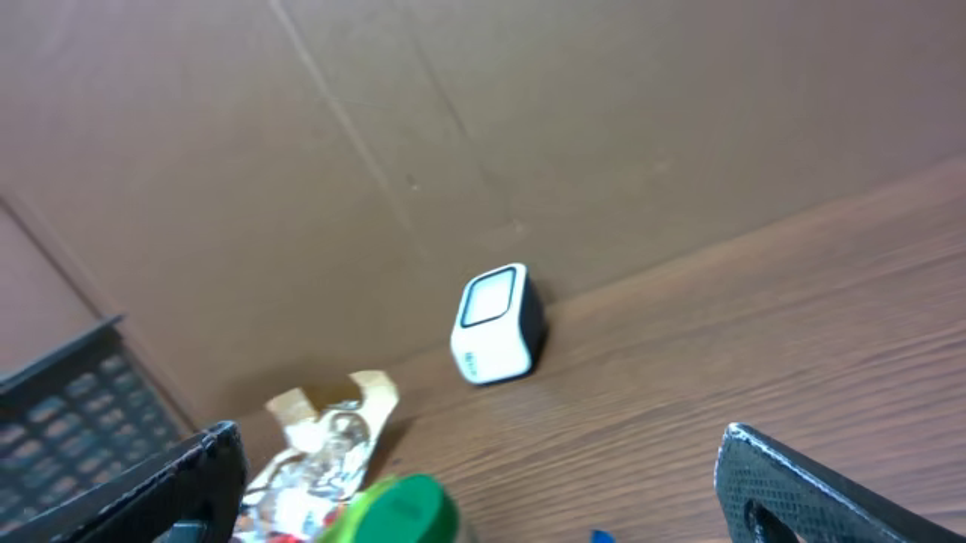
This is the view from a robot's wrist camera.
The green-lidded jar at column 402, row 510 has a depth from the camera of 311 millimeters.
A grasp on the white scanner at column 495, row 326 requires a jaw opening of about 120 millimeters.
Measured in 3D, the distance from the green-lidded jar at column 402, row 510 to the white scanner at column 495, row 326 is 250 millimeters.
